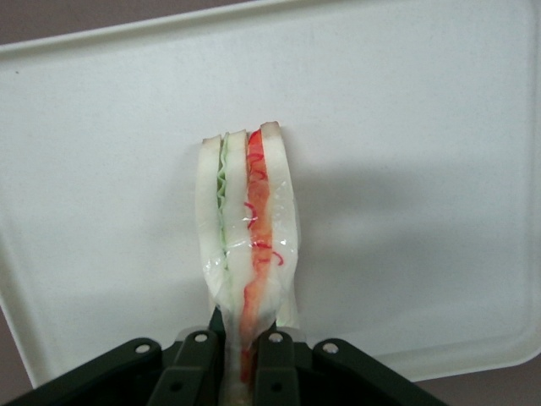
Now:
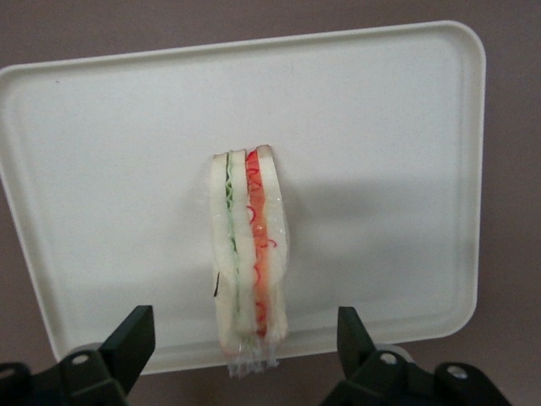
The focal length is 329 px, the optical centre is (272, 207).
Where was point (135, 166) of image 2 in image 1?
[121, 172]
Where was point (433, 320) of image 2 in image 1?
[499, 343]
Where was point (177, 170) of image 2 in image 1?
[172, 175]
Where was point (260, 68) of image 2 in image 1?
[271, 38]
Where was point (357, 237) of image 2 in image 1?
[402, 246]
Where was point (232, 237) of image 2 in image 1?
moved
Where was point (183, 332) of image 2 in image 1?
hidden
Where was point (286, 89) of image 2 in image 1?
[306, 63]
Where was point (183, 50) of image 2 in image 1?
[171, 20]
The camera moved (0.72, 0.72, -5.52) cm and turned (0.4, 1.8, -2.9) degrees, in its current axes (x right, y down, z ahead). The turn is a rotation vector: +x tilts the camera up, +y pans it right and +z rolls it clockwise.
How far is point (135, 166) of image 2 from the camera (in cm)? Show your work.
In image 1: (121, 172)
Lens distortion: small
Without the rotation = (121, 172) rotated by (-0.4, -1.8, 2.9) degrees = (110, 166)
Disparity in x = 110 - 135 = -25 px
Pixels from centre = 110 - 272 = -162 px
Depth = (focal length · move right - pixels from centre · move ahead) / disparity = (329 · 0.72 - (-162) · (-5.52)) / (-25) = (236.88 - 894.24) / (-25) = -657.36 / (-25) = 26.3 cm
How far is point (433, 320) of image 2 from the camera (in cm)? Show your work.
In image 1: (499, 343)
Lens distortion: small
Without the rotation = (499, 343) rotated by (-0.4, -1.8, 2.9) degrees = (478, 354)
Disparity in x = 478 - 433 = 45 px
Pixels from centre = 478 - 272 = 206 px
Depth = (focal length · move right - pixels from centre · move ahead) / disparity = (329 · 0.72 - 206 · (-5.52)) / 45 = (236.88 - (-1137.12)) / 45 = 1374 / 45 = 30.5 cm
